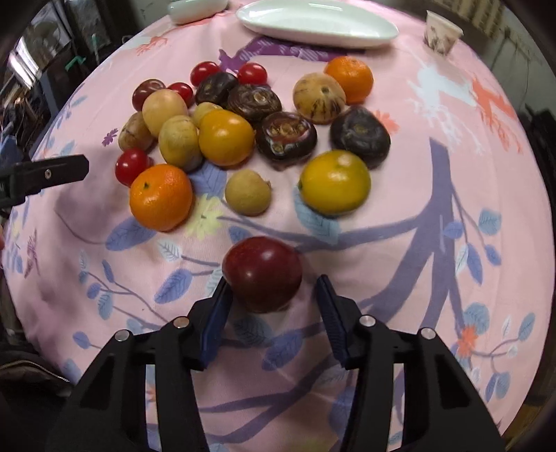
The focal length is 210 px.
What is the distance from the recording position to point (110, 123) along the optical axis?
183mm

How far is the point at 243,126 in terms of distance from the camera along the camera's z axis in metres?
0.128

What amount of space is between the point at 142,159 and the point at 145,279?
0.301ft

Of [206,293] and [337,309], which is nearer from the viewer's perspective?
[337,309]

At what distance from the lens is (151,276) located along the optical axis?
0.409ft

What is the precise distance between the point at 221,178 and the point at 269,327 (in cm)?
10.5

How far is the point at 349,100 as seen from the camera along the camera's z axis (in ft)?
0.516

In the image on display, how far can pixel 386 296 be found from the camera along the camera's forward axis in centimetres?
11.7

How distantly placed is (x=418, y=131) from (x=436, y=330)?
17.0cm

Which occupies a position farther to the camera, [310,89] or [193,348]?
[310,89]

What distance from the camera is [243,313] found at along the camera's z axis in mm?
118

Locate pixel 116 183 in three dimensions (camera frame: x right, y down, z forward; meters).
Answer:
(-0.146, -0.040, 0.153)

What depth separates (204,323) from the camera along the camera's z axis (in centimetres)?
7.5

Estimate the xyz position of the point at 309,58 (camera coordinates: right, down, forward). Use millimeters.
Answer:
(39, -194, 187)

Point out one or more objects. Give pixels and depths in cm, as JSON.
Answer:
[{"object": "dark red plum", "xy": [262, 273], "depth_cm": 9.4}]

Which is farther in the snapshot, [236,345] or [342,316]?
[236,345]

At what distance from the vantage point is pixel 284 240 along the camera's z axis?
0.131m

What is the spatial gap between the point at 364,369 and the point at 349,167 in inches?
3.83
